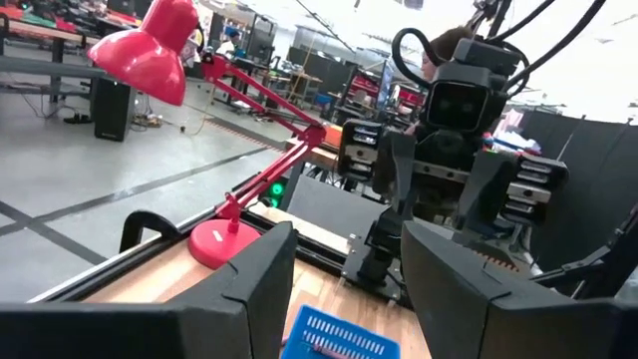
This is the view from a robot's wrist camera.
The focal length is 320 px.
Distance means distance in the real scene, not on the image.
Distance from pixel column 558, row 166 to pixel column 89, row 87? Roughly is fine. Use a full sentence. From pixel column 89, row 87 to pixel column 558, row 166 it is 15 ft.
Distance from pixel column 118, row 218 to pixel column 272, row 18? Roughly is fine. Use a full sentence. From pixel column 272, row 18 to pixel column 118, row 218 it is 15 ft.
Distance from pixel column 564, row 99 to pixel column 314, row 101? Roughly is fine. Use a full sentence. From pixel column 314, row 101 to pixel column 564, row 99 it is 12 ft.
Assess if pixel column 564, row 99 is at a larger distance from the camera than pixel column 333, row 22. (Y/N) N
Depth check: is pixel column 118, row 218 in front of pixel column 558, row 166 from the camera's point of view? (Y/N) N
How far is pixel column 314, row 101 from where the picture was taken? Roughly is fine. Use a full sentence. In camera coordinates, pixel column 314, row 101 has a depth of 18 ft.
